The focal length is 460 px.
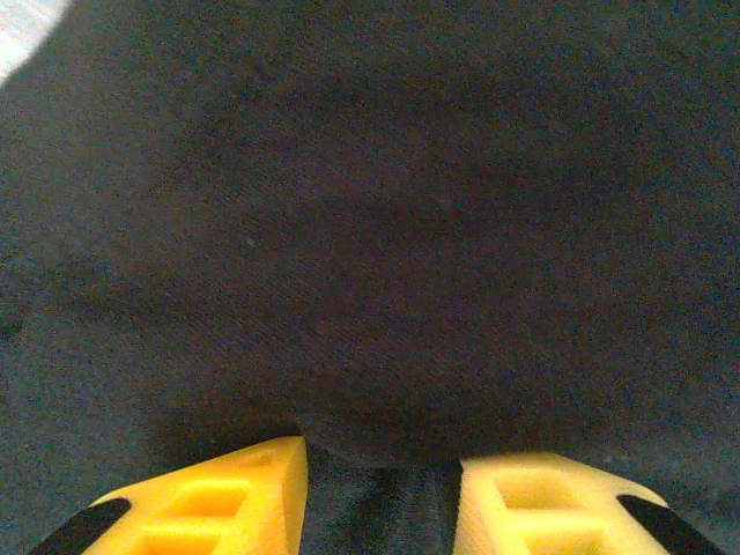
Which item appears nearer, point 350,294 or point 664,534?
point 664,534

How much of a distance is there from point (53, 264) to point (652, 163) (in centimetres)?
11.6

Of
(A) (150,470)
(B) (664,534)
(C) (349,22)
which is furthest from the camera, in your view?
(A) (150,470)

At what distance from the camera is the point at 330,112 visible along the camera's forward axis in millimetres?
81

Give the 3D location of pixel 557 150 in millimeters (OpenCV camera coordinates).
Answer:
(35, -23, 81)

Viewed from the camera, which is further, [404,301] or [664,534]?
[404,301]

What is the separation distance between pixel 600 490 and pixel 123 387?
8.8 centimetres

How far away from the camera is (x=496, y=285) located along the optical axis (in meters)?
0.09

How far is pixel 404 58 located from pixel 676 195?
0.180ft

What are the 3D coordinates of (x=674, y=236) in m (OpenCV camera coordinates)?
(0.057, -0.008, 0.083)

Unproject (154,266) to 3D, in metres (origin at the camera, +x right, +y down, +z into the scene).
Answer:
(-0.041, -0.002, 0.088)

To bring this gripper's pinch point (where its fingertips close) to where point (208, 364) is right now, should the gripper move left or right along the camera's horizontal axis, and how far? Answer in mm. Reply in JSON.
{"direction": "left", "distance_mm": 32}

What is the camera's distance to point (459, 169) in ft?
0.27

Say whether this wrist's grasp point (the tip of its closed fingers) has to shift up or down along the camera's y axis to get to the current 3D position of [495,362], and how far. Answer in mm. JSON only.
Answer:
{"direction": "up", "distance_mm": 18}

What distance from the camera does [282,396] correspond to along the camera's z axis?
92 mm

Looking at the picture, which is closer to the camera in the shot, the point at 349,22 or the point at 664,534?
the point at 664,534

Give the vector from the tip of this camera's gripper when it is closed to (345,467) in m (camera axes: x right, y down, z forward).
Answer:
(-0.005, 0.006, 0.003)

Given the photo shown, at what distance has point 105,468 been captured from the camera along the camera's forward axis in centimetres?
9.7

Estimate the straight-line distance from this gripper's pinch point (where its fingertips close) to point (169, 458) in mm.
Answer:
42

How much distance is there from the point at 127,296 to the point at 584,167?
0.09 meters

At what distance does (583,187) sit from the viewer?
8.3 cm

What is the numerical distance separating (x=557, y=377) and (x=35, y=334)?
0.348 feet

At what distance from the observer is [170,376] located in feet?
0.30

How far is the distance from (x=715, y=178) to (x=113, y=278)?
0.373ft

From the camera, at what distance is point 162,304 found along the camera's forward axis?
0.294 ft

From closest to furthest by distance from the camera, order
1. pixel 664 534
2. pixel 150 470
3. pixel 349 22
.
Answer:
pixel 664 534 < pixel 349 22 < pixel 150 470

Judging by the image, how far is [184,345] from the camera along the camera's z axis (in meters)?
0.09
